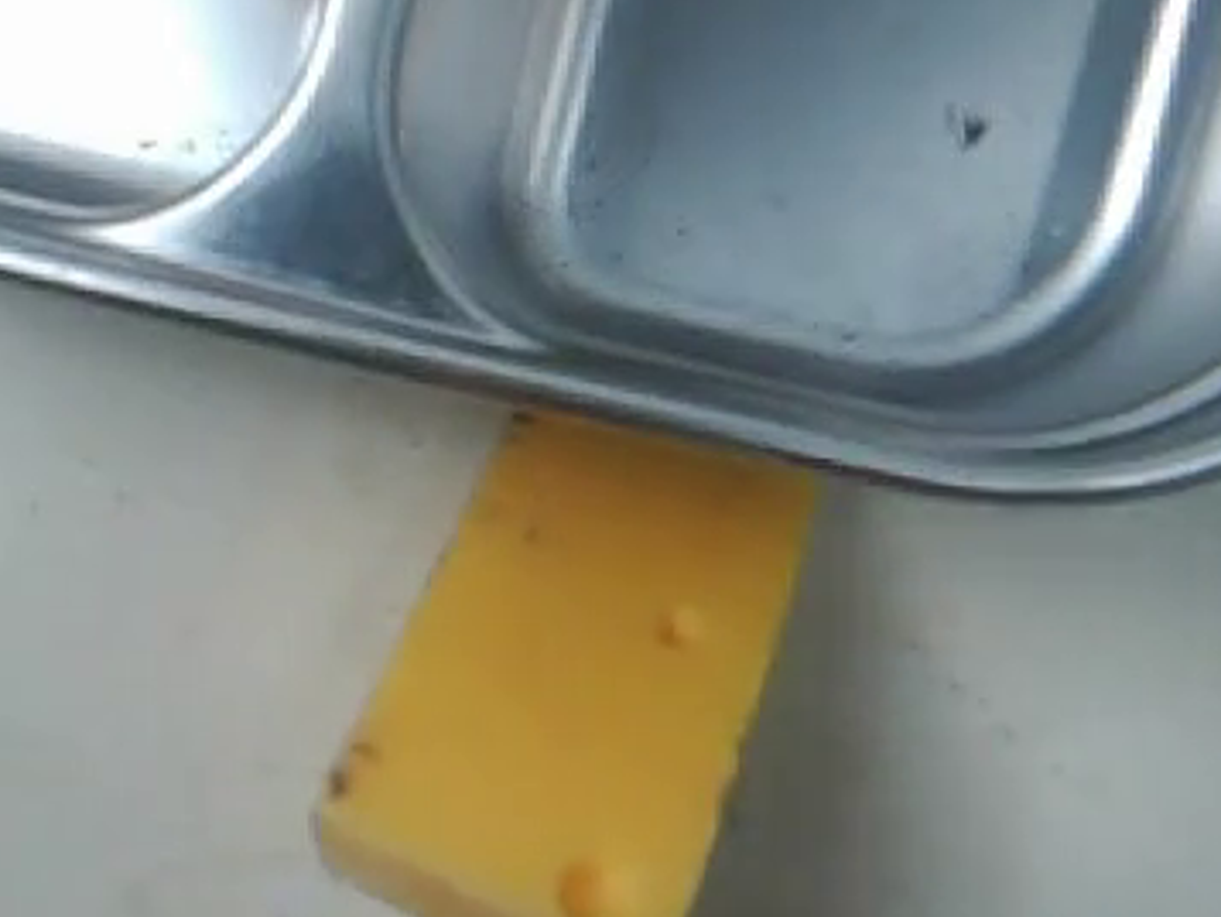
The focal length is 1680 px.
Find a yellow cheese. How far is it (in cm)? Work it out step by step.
Location: (535, 771)
Edge pixels: (425, 602), (737, 758)
Span in pixels = sqrt((737 - 425)^2 + (758 - 602)^2) = 349 px
True span: about 3.3 cm
Depth = focal length * true span / span in pixels = 1680 * 3.3 / 349 = 15.9 cm
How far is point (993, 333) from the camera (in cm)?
18.2
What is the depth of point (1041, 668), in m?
0.187
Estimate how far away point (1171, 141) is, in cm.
17.9
